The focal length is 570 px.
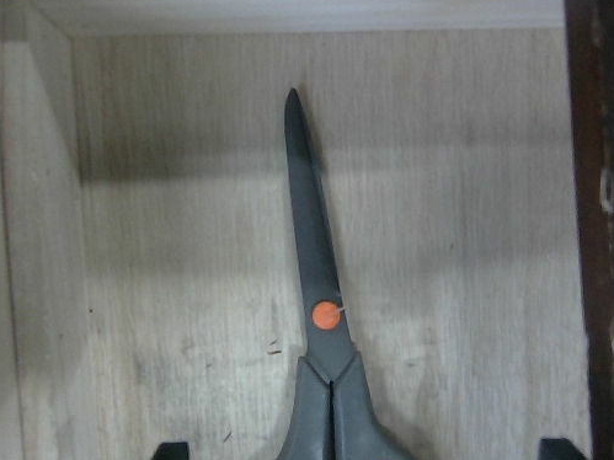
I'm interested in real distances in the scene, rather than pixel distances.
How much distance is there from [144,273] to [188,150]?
47mm

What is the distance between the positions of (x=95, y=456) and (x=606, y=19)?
8.04 inches

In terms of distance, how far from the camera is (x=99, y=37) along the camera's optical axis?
0.202 metres

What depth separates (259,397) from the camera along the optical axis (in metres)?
0.209

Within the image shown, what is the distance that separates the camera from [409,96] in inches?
8.21

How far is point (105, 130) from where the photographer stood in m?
0.203

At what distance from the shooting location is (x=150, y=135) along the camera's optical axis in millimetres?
204

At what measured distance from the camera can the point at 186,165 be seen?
0.673ft

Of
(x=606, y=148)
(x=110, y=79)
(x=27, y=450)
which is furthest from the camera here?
(x=110, y=79)

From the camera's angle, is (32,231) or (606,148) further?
(32,231)

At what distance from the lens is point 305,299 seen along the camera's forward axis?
206 mm

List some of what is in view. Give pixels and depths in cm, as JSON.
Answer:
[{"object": "scissors", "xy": [322, 358], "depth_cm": 20.5}]

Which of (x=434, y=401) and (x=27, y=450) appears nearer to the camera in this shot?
(x=27, y=450)

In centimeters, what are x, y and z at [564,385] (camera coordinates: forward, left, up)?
(21.4, -9.8, -6.0)

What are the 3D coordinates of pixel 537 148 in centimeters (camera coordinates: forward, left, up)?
(21.1, -8.6, 3.0)

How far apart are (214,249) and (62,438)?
0.078 m

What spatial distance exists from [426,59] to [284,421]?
14.3 centimetres

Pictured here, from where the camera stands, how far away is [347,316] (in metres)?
0.209
